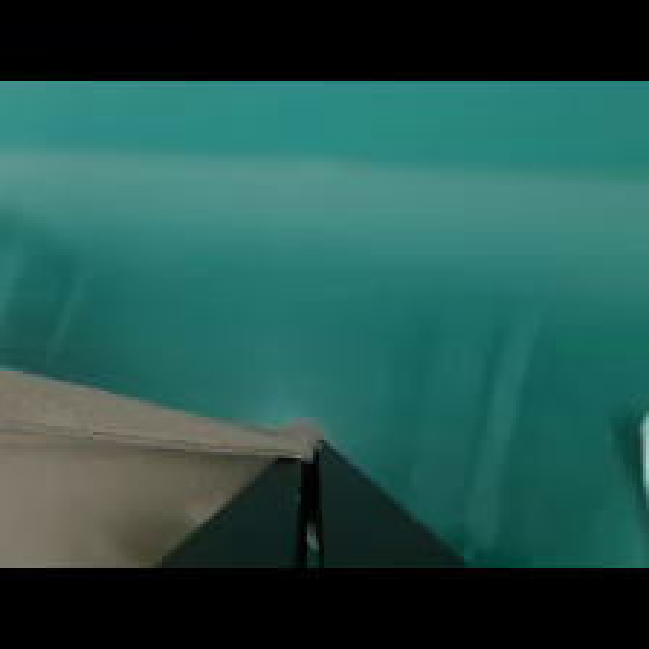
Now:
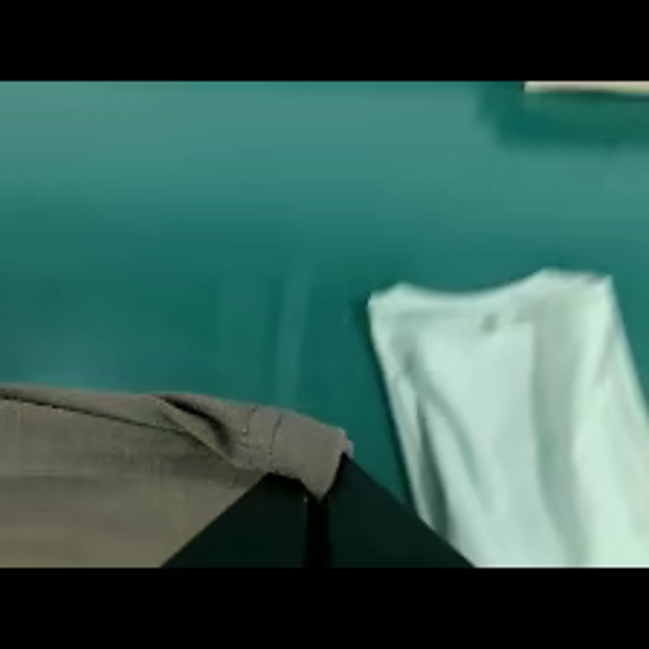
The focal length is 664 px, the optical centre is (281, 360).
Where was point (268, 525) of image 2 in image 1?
on the gripper
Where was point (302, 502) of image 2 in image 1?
on the gripper
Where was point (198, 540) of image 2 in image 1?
on the gripper
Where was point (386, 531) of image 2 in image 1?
on the gripper
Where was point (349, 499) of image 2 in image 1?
on the gripper
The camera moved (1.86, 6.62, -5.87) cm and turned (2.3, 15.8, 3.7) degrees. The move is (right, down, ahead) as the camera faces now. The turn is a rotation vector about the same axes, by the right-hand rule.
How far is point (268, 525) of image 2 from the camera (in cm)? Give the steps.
Same point in image 1: it moves with the camera, so can't triangulate
Estimated depth ≈ 11.7 cm
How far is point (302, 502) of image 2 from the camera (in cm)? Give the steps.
Same point in image 1: it moves with the camera, so can't triangulate
Estimated depth ≈ 13.2 cm
